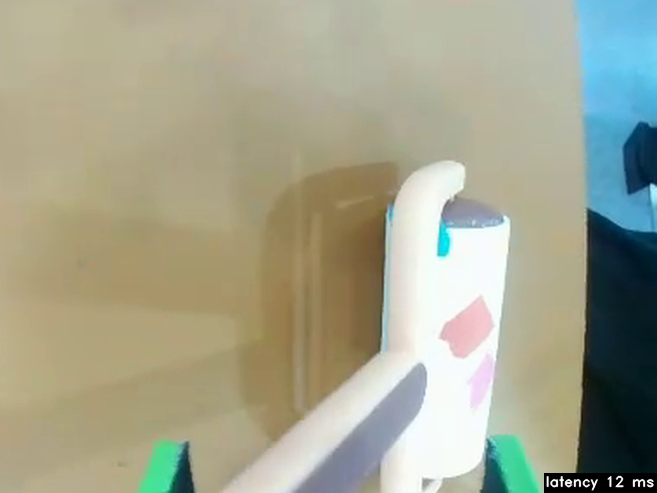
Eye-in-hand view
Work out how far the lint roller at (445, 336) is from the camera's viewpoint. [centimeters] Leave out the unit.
20.6

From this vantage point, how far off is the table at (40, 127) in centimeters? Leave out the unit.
16.4

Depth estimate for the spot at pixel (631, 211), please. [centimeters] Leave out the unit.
177.0

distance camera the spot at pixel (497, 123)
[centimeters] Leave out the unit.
26.2

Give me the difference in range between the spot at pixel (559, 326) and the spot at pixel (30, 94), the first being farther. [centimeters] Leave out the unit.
16.2

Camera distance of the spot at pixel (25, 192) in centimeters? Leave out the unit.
16.5

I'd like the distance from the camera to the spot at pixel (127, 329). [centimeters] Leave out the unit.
19.2

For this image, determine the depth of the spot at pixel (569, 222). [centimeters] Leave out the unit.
30.6

